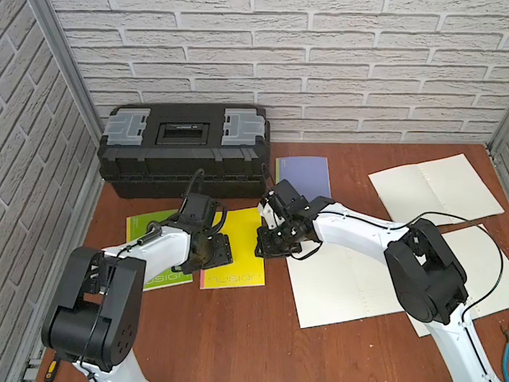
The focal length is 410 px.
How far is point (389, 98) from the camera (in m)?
1.159
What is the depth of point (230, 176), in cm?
100.2
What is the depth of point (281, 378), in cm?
82.5
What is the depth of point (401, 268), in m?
0.574
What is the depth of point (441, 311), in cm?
58.0
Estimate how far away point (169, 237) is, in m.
0.654
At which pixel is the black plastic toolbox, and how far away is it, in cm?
(152, 150), 97.1 cm
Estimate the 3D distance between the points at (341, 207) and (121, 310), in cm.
40.5
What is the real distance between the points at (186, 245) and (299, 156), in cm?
58.4
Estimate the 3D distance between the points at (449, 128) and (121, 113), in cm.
93.5
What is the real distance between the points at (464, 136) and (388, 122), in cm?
24.9
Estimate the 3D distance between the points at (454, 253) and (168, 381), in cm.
60.7
